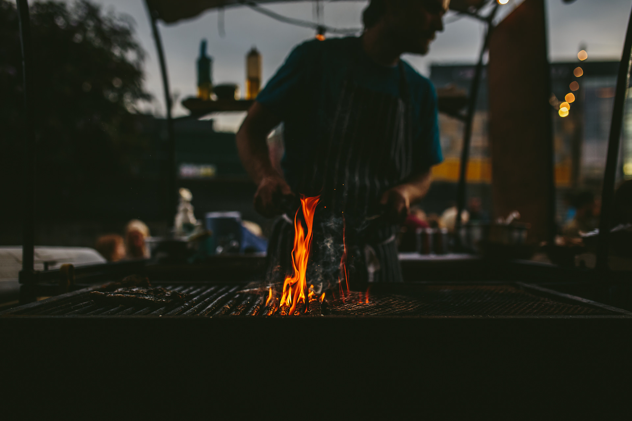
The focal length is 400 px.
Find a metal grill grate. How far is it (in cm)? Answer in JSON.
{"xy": [333, 305], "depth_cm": 84.4}
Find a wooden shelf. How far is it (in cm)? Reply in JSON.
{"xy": [243, 105], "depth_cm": 162.7}
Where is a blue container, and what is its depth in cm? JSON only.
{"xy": [224, 232], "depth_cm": 183.6}
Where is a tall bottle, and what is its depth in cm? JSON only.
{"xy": [204, 73], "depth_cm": 169.0}
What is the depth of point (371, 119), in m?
1.089
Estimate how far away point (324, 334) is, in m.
0.693
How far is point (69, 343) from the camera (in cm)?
69.6
